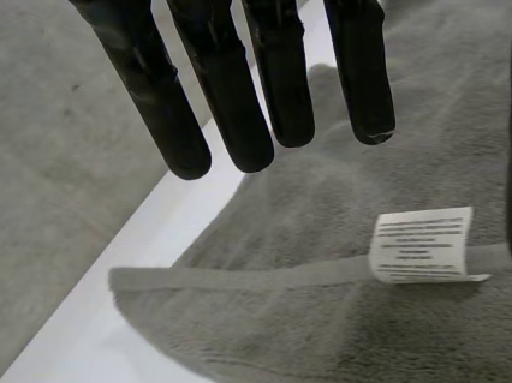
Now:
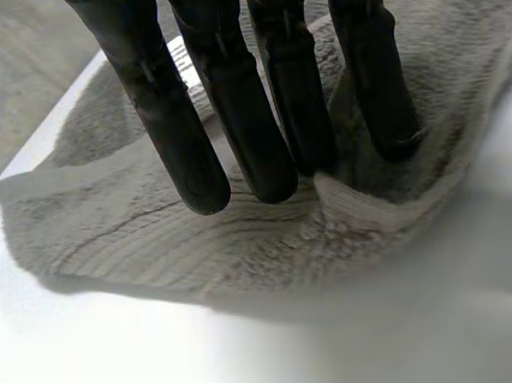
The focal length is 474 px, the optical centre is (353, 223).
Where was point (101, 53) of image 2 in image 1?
[143, 207]
